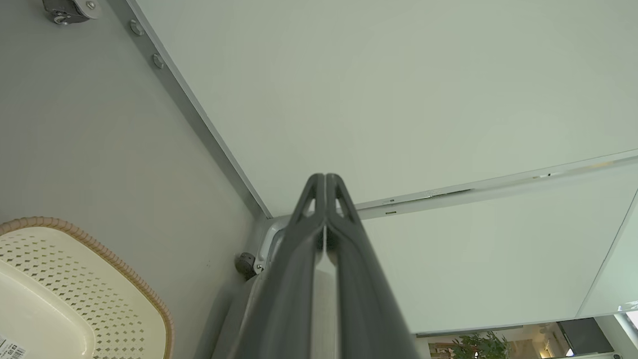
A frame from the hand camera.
Q1. Is the potted plant at (479, 350) nearer to the point the photo was taken from than the spot at (23, 183)?
A1. No

Q2. Distance to the spot at (172, 175) exceeds distance to the spot at (443, 37) by how much?
A2. It's 10.8 centimeters deeper.

Q3. distance from the potted plant at (479, 350) to the spot at (443, 37)?
A3. My estimate is 509.2 centimeters.

